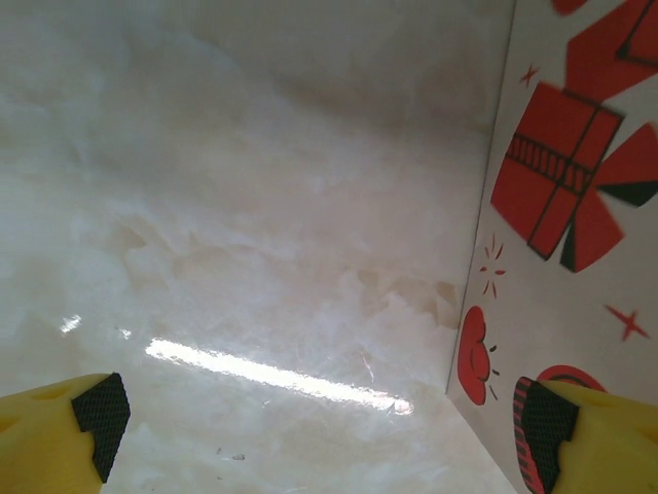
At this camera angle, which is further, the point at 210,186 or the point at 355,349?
the point at 355,349

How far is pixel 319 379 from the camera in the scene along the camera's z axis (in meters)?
0.181

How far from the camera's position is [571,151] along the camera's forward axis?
0.120 meters

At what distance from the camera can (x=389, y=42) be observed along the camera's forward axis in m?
0.151

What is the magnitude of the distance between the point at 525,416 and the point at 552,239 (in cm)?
5.8

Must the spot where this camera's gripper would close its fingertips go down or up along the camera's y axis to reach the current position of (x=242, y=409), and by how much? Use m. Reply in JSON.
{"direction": "down", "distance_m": 0.036}

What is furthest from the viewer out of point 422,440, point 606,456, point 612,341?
point 422,440

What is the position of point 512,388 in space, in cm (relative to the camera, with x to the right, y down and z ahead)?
(6.6, 4.8, 14.0)

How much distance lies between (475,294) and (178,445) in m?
0.145

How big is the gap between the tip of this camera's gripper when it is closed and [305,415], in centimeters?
9.9

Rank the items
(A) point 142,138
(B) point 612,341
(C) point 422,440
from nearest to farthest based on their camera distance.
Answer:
(B) point 612,341 → (A) point 142,138 → (C) point 422,440

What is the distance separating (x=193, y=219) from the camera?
0.511 ft

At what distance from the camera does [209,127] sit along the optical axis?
0.149 meters

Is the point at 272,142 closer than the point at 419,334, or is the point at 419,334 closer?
the point at 272,142

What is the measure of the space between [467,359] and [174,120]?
0.499ft

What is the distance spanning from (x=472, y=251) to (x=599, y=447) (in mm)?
113

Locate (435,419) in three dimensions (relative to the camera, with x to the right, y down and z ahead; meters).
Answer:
(0.055, 0.082, 0.195)

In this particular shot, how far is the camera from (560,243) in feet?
0.402

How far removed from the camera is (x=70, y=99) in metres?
0.139

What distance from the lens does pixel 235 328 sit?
169 millimetres

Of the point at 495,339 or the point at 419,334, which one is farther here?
the point at 419,334

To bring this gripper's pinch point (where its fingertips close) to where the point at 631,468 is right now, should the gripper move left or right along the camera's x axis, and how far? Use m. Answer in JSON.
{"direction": "right", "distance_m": 0.048}

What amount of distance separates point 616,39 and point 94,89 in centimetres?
16.2

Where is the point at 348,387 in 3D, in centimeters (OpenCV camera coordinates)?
(1.2, 6.2, 18.4)

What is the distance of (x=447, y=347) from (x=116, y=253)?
0.147 meters

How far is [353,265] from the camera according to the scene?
170 mm

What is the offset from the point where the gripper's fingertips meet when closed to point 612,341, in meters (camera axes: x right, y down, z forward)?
(0.074, -0.011, 0.009)
